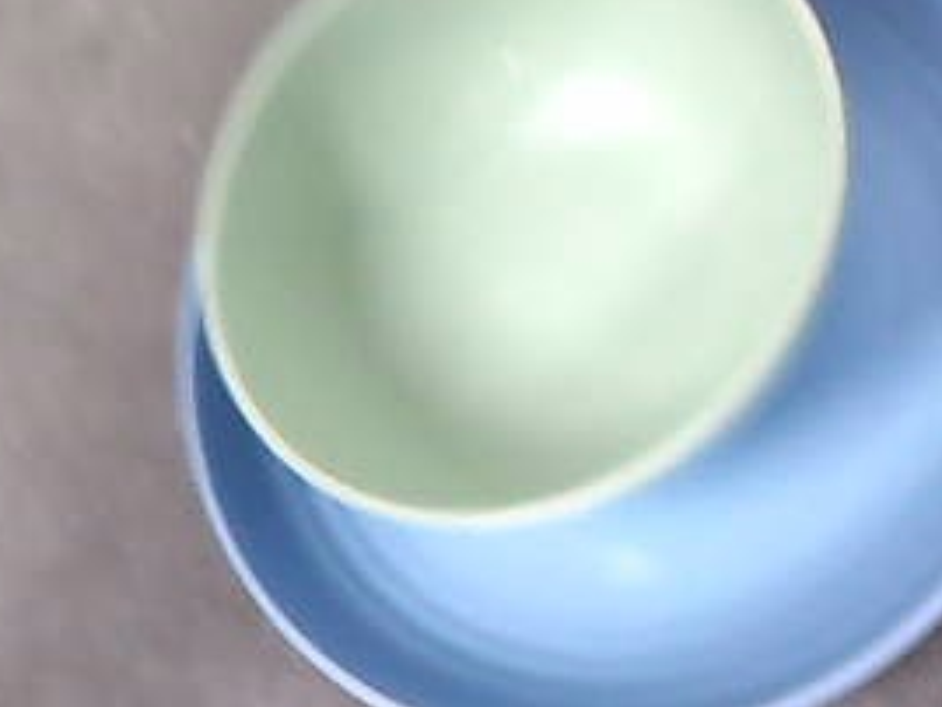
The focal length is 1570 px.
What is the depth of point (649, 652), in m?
0.319
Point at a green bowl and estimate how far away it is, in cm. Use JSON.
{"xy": [523, 197], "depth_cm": 36.6}
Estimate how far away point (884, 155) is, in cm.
33.5
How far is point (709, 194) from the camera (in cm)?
34.7
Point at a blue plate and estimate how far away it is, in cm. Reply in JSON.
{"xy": [677, 617], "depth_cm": 32.1}
